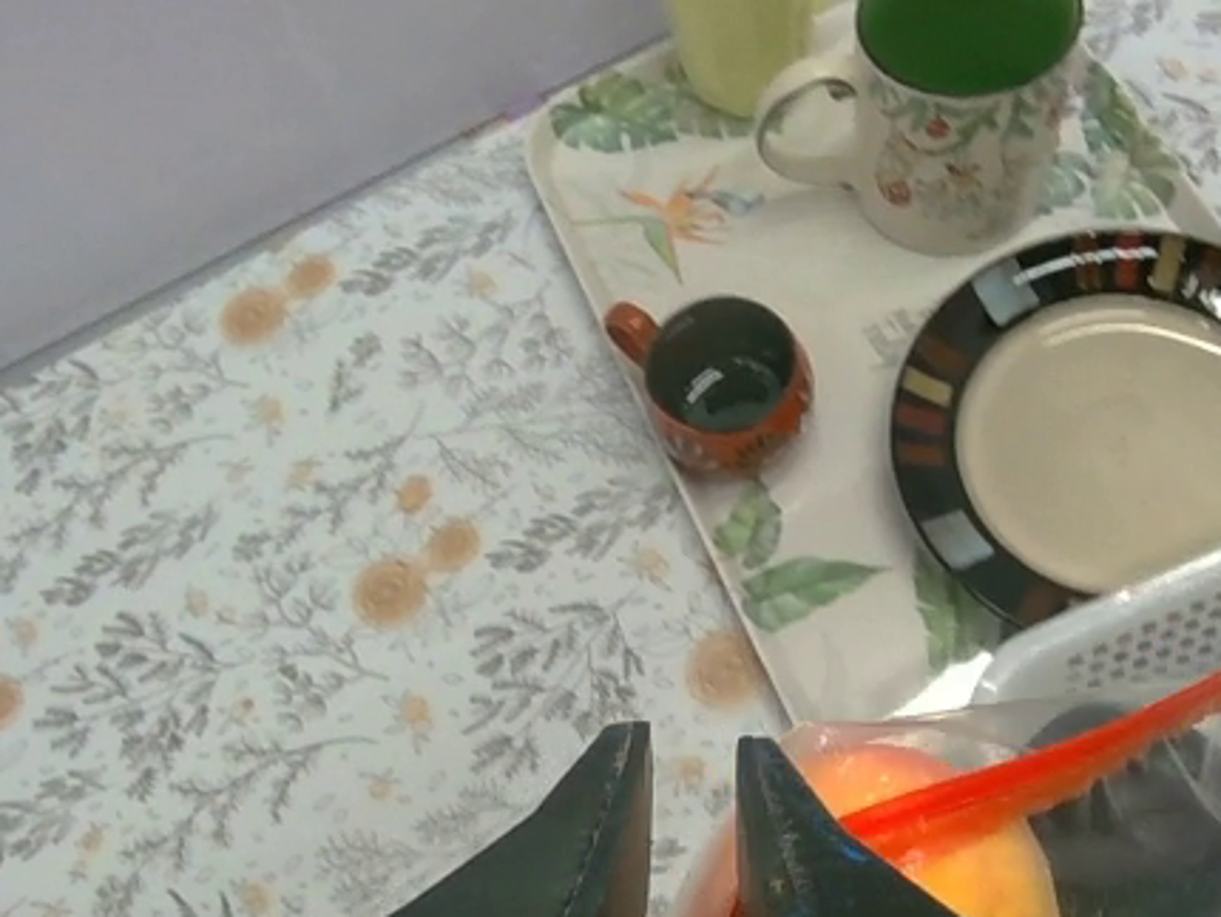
Work out how far the tray at (x=663, y=202) is from the camera's viewpoint. [centimeters] Roughly is fine.

~63 cm

What's the actual width across the small brown cup at (x=728, y=373)? [centimeters] Roughly is fine.

~8 cm

